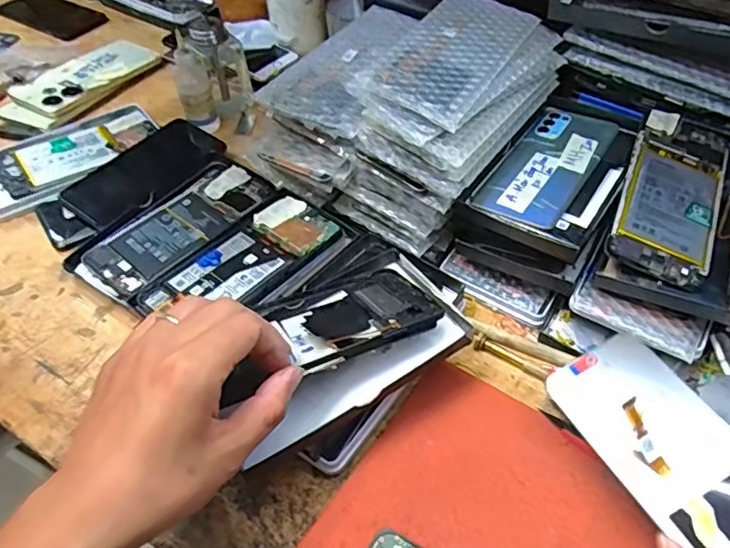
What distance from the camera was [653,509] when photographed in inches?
12.35

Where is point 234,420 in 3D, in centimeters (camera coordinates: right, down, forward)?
(-6.9, 7.7, 30.5)

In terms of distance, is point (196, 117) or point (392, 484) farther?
point (196, 117)

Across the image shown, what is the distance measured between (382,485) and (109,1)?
0.770 metres

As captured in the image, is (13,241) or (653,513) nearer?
(653,513)

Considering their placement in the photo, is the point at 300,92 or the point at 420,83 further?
the point at 300,92

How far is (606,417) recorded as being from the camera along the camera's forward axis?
13.83 inches

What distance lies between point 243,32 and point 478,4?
1.056 ft

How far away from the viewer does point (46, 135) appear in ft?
2.055

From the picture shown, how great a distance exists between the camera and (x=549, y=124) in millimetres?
497

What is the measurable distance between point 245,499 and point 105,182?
1.198ft

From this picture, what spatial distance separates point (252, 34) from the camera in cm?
69.0

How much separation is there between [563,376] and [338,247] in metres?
0.211

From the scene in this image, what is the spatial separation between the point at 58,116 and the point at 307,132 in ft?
1.102

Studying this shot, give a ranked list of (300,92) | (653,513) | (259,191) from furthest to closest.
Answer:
1. (259,191)
2. (300,92)
3. (653,513)

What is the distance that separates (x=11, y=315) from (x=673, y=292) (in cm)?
51.9

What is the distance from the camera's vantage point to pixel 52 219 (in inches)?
21.95

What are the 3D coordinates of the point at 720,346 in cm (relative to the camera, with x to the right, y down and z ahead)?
(27.3, 5.6, 41.8)

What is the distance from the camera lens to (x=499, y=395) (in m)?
0.419

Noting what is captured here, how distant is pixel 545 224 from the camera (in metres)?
0.421

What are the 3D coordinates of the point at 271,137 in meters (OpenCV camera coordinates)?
(-0.081, -0.120, 0.505)

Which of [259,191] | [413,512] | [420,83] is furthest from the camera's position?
[259,191]

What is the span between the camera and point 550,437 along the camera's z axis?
39.6 cm
